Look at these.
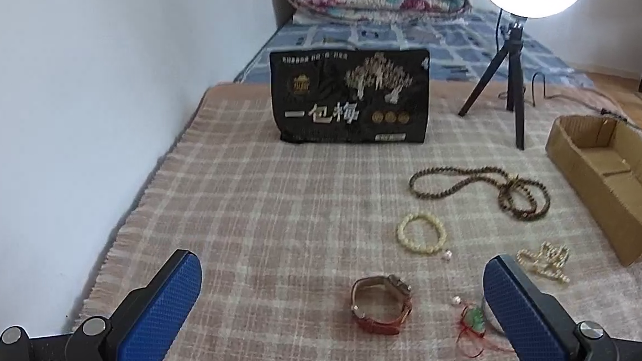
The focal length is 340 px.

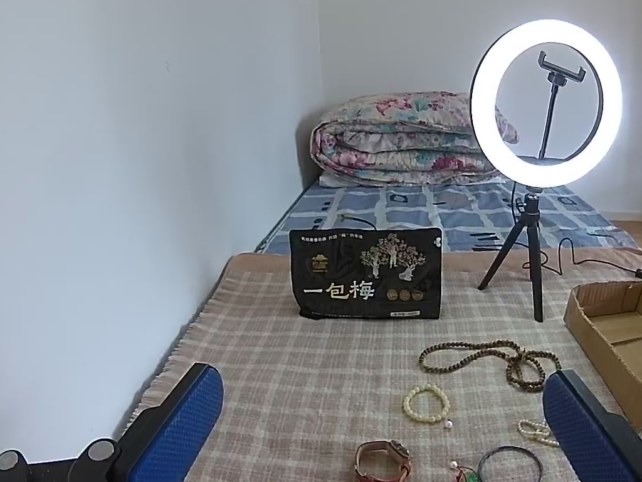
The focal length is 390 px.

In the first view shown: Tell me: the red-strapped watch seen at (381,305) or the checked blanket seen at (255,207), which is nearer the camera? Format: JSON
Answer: {"value": "red-strapped watch"}
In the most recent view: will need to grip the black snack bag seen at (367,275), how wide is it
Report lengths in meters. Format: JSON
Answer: {"value_m": 0.146}
